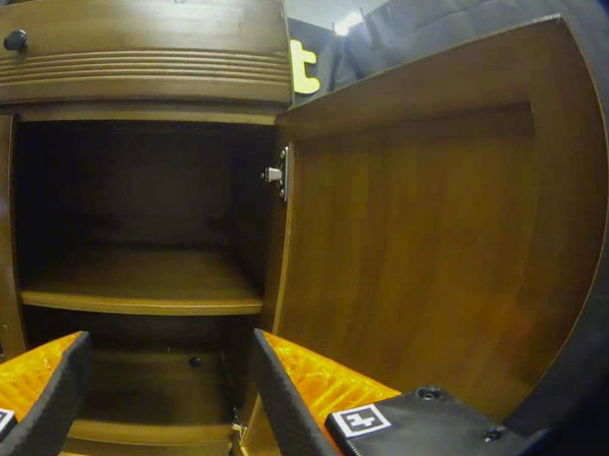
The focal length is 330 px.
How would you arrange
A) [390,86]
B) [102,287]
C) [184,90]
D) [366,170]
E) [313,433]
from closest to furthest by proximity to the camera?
[313,433], [390,86], [366,170], [184,90], [102,287]

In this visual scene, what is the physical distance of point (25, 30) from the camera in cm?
16.8

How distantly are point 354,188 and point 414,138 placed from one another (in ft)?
0.203

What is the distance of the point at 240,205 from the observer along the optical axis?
1.595ft

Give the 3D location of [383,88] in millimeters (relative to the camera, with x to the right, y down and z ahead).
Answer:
(50, -81, 161)

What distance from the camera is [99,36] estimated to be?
0.668ft

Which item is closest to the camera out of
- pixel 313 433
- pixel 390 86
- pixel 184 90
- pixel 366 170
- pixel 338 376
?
pixel 313 433

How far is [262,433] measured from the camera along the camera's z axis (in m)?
0.347

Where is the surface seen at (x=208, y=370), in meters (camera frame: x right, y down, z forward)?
(-0.162, 0.324, 0.574)

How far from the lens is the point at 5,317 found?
0.708 ft

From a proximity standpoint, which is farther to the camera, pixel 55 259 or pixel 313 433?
pixel 55 259

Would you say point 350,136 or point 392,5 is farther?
point 392,5

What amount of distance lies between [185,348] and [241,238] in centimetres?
36.3

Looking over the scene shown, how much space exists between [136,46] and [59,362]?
288 millimetres

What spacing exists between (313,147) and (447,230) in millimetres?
139

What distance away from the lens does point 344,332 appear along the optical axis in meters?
0.213

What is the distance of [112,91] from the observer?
218 mm

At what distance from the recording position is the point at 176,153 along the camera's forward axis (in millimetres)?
548

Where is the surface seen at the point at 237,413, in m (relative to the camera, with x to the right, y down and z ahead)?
(-0.067, 0.315, 0.409)

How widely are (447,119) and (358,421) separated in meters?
0.134

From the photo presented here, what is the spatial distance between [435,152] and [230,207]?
482 millimetres

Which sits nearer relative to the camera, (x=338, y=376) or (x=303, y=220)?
(x=338, y=376)

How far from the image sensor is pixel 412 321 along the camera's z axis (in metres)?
0.158
